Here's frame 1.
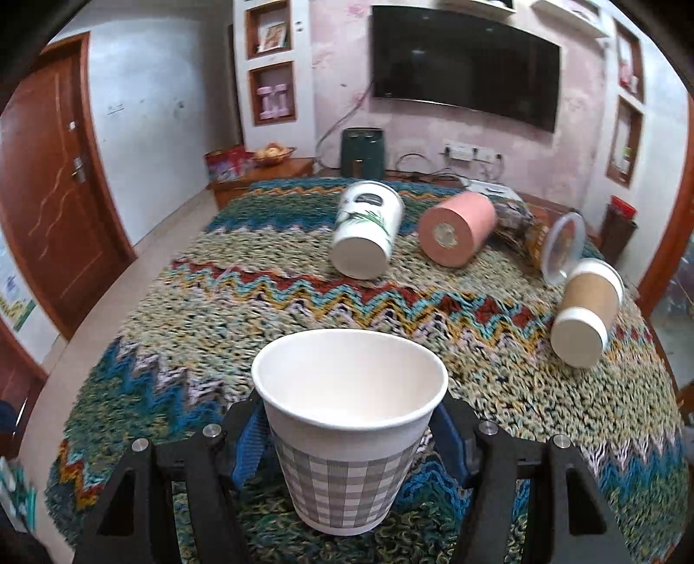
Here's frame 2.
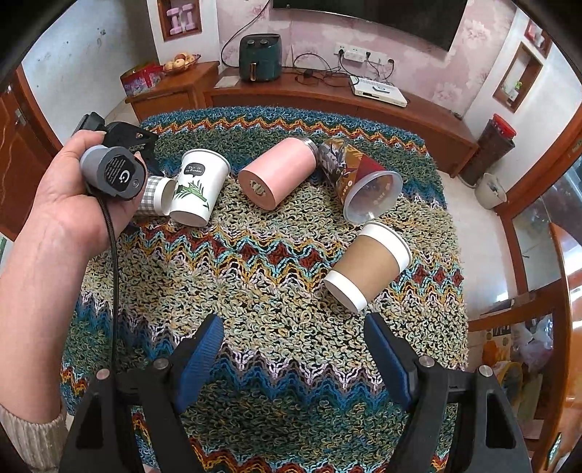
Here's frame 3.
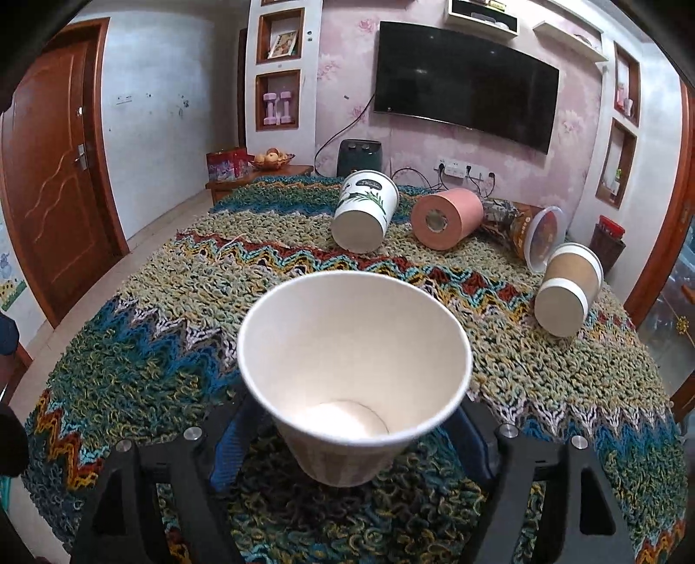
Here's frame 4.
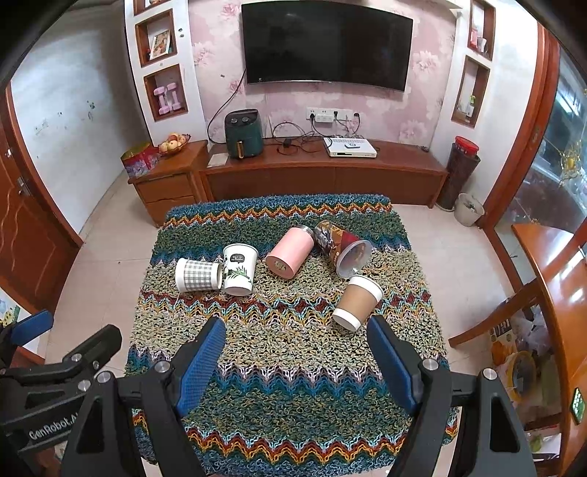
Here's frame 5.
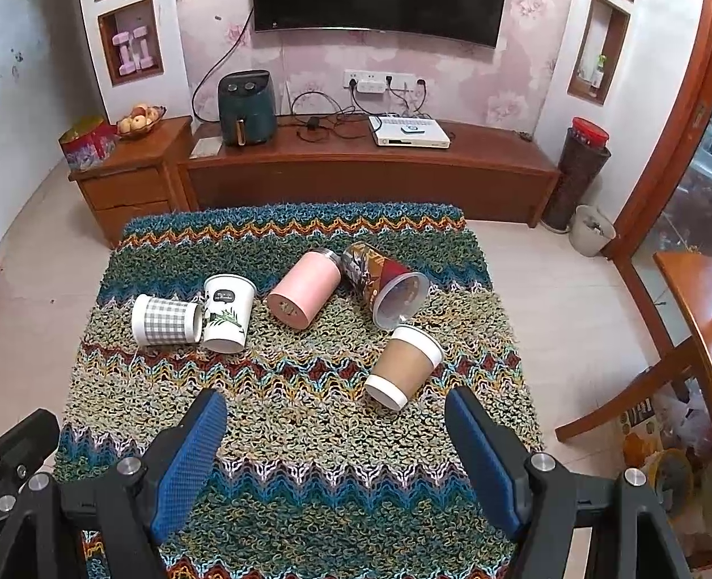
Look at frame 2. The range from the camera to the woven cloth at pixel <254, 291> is 25.5 cm.
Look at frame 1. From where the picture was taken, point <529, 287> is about 22.0 cm away.
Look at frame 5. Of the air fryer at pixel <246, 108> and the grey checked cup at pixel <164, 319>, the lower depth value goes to the grey checked cup.
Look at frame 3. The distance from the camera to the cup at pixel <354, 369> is 12.4 cm.
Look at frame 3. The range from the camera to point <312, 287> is 10.1 cm.
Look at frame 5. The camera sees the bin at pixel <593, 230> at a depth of 149.2 cm.
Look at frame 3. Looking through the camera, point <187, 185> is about 205.3 cm away.
